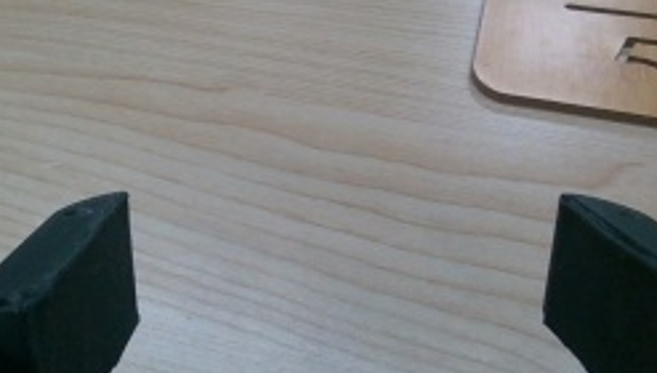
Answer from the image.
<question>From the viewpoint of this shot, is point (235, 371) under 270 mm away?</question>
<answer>yes</answer>
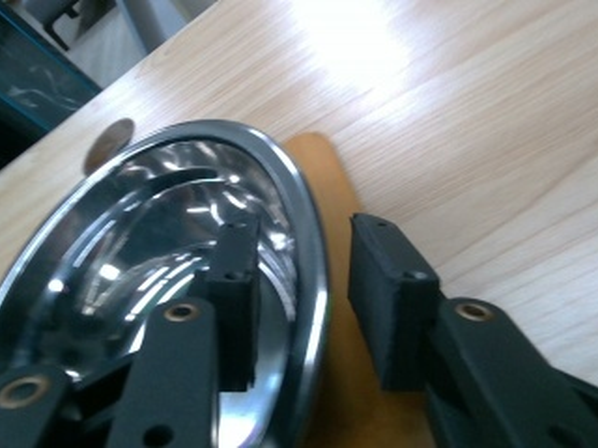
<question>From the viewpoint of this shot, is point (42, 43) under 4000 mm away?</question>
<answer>yes</answer>
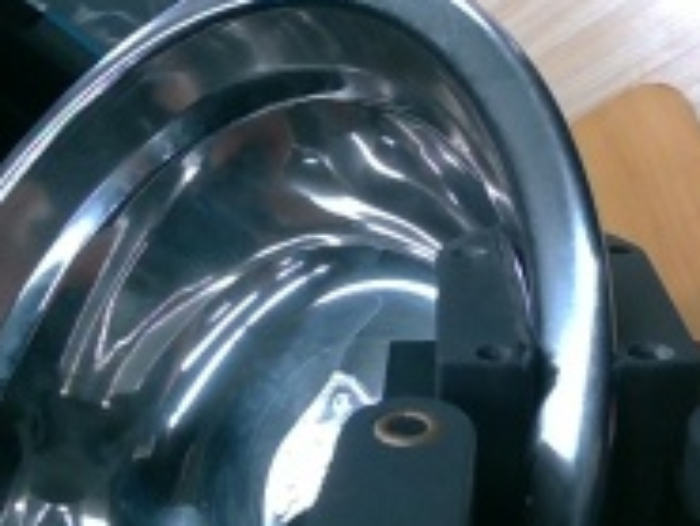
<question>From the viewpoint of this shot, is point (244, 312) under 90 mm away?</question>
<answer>no</answer>
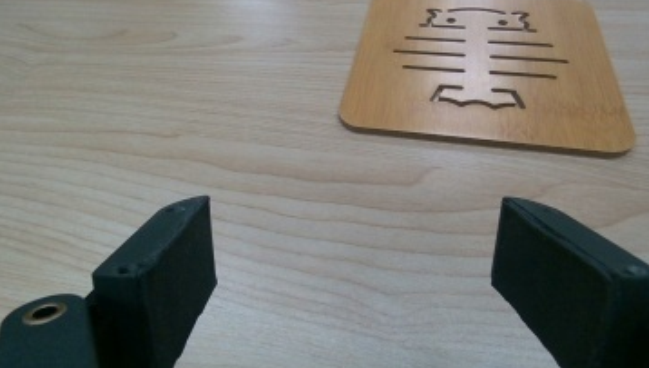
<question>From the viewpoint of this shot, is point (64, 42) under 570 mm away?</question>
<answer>yes</answer>
